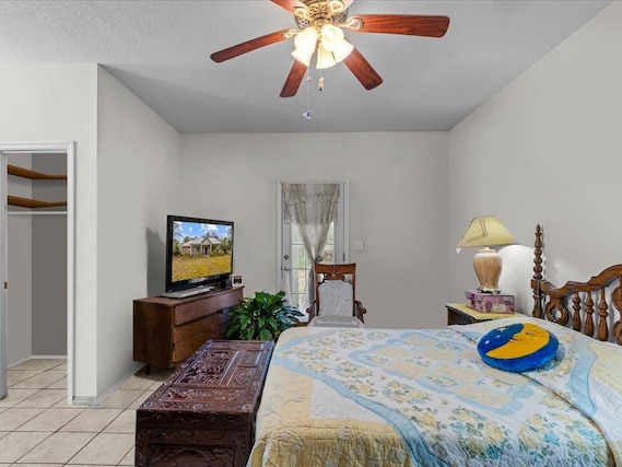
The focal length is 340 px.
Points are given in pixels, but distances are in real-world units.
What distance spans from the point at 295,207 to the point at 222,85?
5.92 ft

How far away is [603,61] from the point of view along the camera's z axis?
207 cm

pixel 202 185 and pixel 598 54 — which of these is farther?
pixel 202 185

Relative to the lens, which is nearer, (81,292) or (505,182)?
(81,292)

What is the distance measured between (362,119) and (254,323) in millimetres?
2598

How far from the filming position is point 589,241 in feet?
7.15

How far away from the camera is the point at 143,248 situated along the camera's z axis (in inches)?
134

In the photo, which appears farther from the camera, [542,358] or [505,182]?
[505,182]

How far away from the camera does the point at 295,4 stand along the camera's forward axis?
62.9 inches

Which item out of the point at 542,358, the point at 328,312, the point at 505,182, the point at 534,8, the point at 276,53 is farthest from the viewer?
the point at 328,312

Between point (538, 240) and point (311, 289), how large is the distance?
2451 mm

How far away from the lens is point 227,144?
4410mm

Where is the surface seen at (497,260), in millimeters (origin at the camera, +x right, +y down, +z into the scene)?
(1529, 224, 2860)

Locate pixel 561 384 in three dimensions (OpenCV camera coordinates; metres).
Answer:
(1.01, 0.61, 1.42)

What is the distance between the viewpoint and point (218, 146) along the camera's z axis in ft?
14.5

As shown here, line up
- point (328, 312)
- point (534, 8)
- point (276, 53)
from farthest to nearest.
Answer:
point (328, 312)
point (276, 53)
point (534, 8)

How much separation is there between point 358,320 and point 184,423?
2.52 metres

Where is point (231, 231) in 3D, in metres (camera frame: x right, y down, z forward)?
(-0.99, -0.03, 4.16)

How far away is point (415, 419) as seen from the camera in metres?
1.20

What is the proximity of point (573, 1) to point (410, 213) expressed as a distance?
8.66 feet

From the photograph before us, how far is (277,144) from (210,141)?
0.88 m

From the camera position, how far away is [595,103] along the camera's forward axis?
2.13 metres

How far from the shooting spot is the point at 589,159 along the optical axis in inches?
85.9
